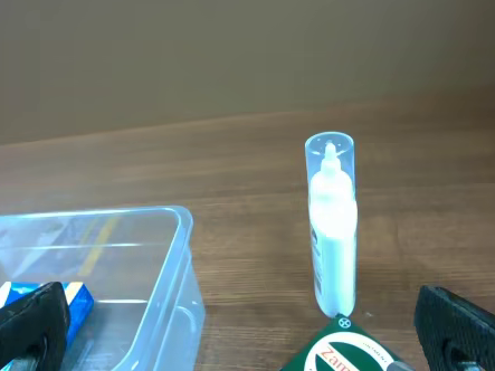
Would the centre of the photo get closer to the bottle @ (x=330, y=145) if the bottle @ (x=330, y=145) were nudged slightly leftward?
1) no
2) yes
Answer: 2)
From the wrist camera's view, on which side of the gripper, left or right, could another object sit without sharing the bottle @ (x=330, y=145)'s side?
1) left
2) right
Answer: 1)
